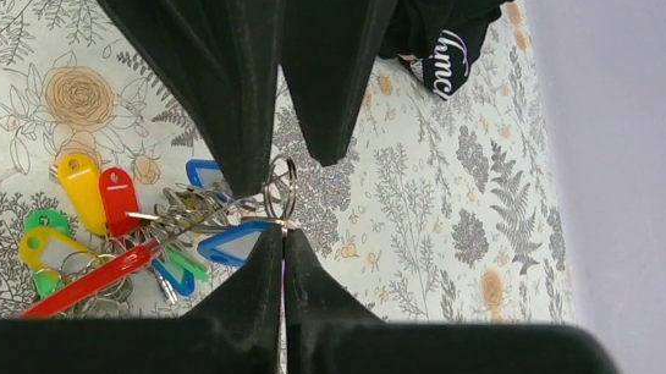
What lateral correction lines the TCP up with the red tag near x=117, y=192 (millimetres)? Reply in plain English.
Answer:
Measured left/right from the fingertips, the red tag near x=117, y=192 sits 97 millimetres to the left.
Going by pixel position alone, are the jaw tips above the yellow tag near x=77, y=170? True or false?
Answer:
False.
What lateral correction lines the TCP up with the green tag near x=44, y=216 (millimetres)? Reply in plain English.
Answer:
Measured left/right from the fingertips, the green tag near x=44, y=216 sits 129 millimetres to the left.
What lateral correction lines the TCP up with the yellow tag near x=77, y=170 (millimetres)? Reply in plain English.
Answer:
Measured left/right from the fingertips, the yellow tag near x=77, y=170 sits 118 millimetres to the left.
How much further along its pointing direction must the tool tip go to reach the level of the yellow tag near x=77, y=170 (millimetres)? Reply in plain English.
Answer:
Depth-wise, along the approach, the yellow tag near x=77, y=170 lies in front of the fingers by 95 millimetres.
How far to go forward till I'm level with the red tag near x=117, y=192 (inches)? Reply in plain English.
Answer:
The axial distance from the jaws to the red tag near x=117, y=192 is 4 inches.
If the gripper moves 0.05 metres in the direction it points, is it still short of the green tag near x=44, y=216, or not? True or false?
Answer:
True.
